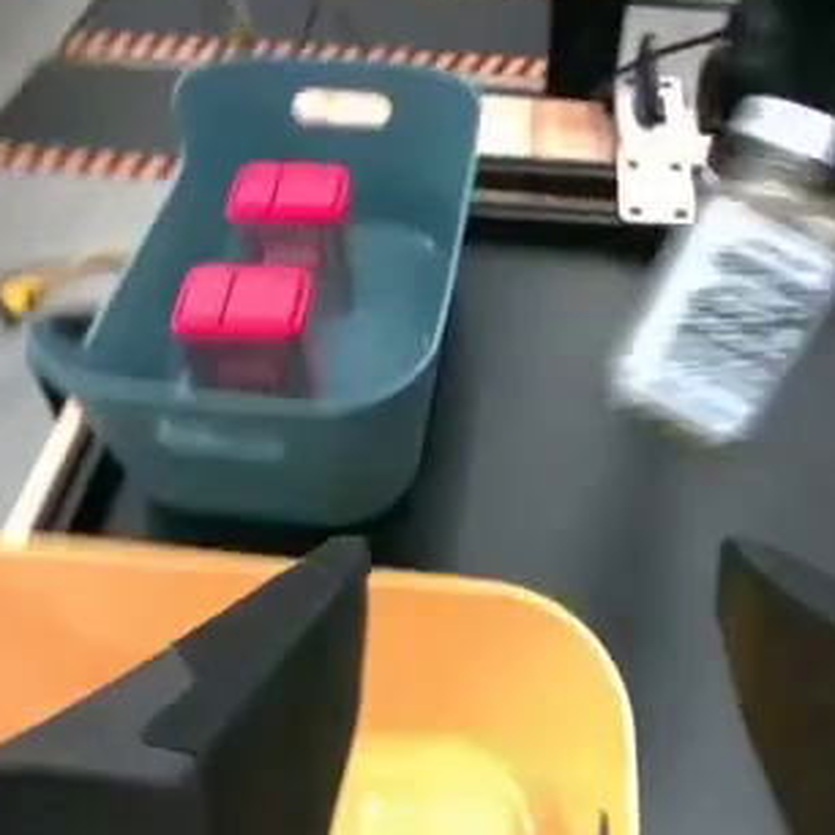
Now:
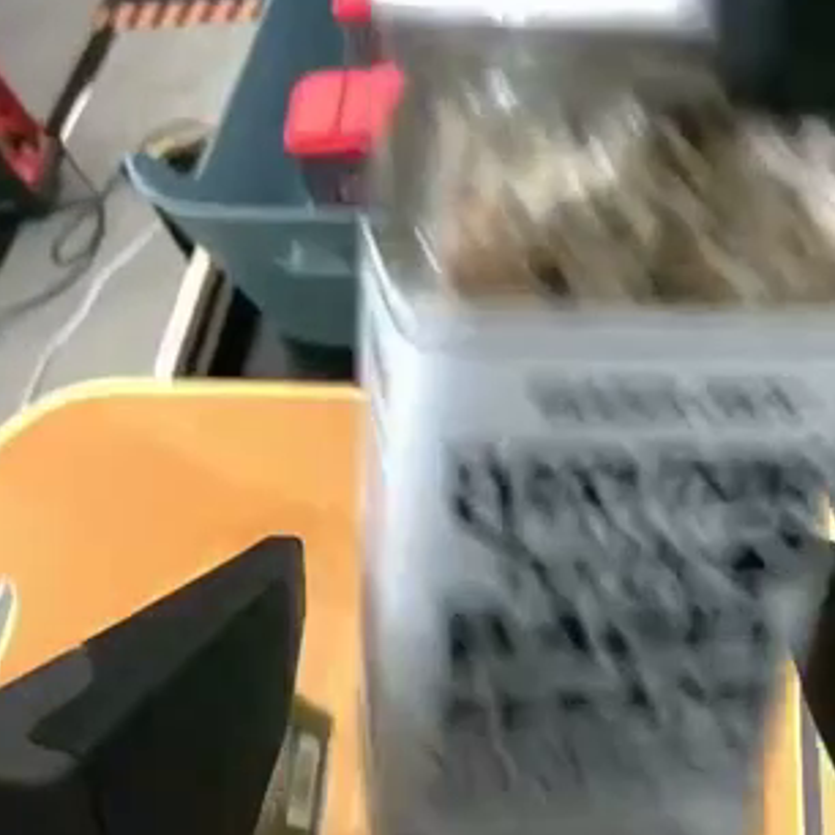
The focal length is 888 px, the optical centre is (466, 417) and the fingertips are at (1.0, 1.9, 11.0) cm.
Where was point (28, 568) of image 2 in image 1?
out of view
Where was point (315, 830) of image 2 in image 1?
out of view
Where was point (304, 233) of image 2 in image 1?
[178, 410]
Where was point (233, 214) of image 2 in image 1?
[115, 385]
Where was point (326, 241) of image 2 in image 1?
[204, 421]
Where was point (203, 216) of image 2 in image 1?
[88, 384]
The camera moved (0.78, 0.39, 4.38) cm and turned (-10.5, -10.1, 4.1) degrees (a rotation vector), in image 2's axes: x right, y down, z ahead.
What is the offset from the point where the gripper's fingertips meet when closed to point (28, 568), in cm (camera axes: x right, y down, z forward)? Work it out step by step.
Same point in image 1: out of view, so can't triangulate
Depth: about 31.1 cm
Right of the camera: about -15.5 cm
Down from the camera: about 5.3 cm
Offset = (right, down, depth) - fingertips = (-15.5, 5.3, 31.1) - (1.0, 1.9, 11.0) = (-16.5, 3.4, 20.1) cm
Between the fingers? no
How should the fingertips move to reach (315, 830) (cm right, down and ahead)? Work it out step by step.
Same point in image 1: out of view, so can't triangulate
Depth: about 32.2 cm
Right of the camera = (x - centre x) * depth / focal length = (315 - 466) * 32.2 / 888 = -5.5 cm
Down from the camera = (y - centre y) * depth / focal length = (830 - 417) * 32.2 / 888 = 15.0 cm
Offset = (right, down, depth) - fingertips = (-5.5, 15.0, 32.2) - (1.0, 1.9, 11.0) = (-6.5, 13.1, 21.2) cm
Between the fingers? no
